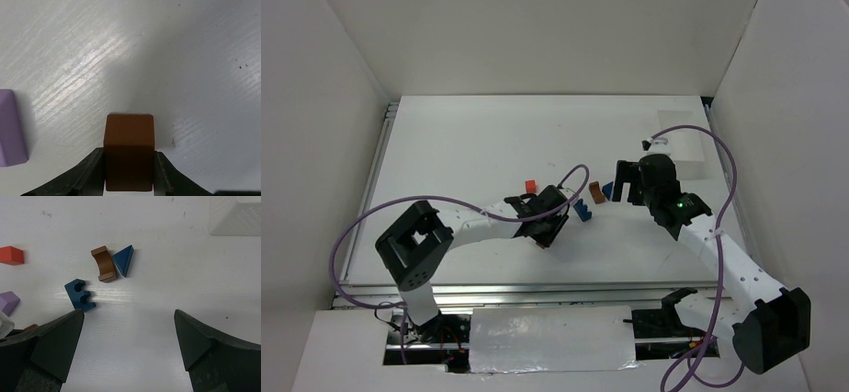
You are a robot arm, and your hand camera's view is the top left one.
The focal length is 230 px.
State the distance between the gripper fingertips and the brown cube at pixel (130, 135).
1.9 cm

